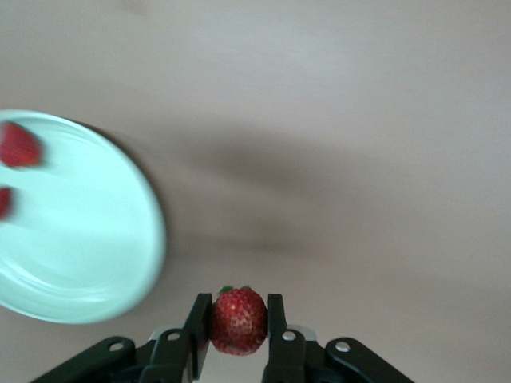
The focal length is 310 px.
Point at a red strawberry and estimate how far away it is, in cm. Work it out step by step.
Pixel: (238, 320)
Opposite edges: (238, 288), (238, 355)
Apparent size = 355 − 288 = 67 px
Physical size ≈ 3.0 cm
Depth = focal length × physical size ÷ apparent size = 310 × 3.0 ÷ 67 = 13.9 cm
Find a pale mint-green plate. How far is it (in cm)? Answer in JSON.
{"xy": [88, 240], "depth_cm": 29.4}
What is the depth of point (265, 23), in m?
0.239
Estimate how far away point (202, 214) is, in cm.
28.7
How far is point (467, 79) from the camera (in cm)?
24.5
